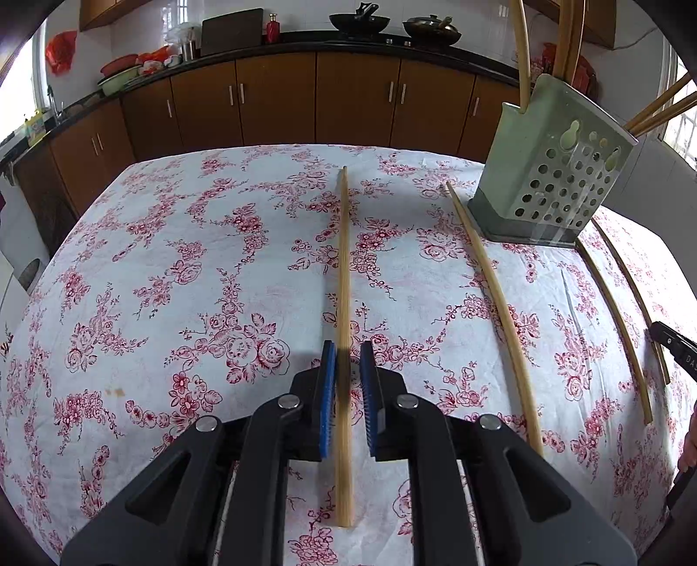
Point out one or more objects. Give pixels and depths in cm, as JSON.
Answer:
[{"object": "chopstick", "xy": [343, 270], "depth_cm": 16.2}, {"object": "floral tabletop", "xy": [174, 261], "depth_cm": 16.0}]

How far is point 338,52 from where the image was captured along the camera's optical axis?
2.772 ft

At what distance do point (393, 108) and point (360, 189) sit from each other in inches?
44.95

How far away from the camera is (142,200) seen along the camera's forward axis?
20.7cm

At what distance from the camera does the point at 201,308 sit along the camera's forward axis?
0.456ft

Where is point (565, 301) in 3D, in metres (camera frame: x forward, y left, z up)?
(0.159, -0.170, -0.015)

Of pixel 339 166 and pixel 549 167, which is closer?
pixel 549 167

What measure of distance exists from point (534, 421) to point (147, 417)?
0.650 feet

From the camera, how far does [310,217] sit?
19.5 cm

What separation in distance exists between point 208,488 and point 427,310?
0.445ft

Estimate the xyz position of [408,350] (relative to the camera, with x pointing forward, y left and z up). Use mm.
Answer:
(133, -31, -34)

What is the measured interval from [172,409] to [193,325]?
50mm

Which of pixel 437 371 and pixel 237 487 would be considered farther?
pixel 437 371

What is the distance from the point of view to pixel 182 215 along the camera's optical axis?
19.2cm

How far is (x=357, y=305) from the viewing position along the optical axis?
0.148 metres

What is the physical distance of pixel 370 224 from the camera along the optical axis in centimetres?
19.4

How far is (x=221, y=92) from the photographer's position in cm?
93.5

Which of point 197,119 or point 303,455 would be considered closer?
point 303,455
